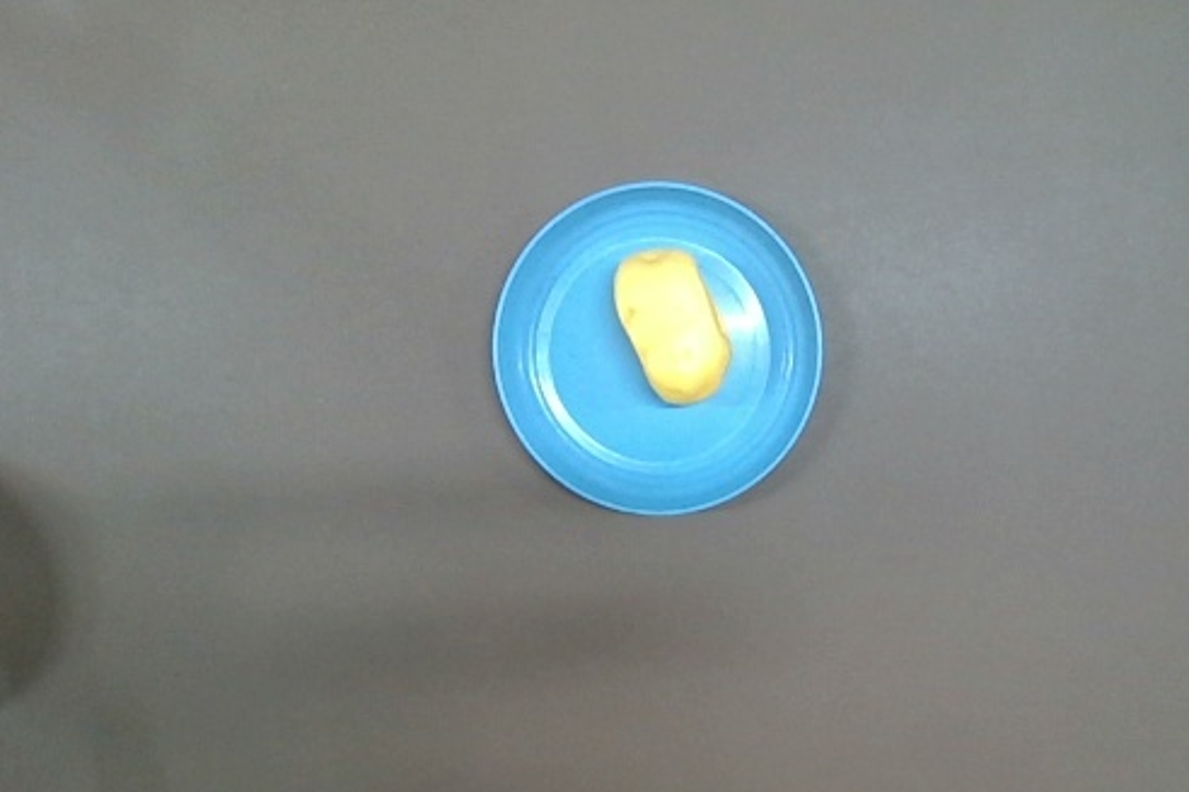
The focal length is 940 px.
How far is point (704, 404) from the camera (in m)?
0.576
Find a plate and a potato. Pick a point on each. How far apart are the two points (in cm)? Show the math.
Plate: at (755, 438), depth ~ 57.3 cm
Potato: at (673, 322), depth ~ 52.8 cm
Gap across the image ~ 7.9 cm
Depth gap = 57.3 - 52.8 = 4.5 cm
Distance = sqrt(gap across the image**2 + depth gap**2) = sqrt(7.9**2 + 4.5**2) = 9.1 cm
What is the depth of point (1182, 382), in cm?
57.6
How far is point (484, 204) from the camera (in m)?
0.568
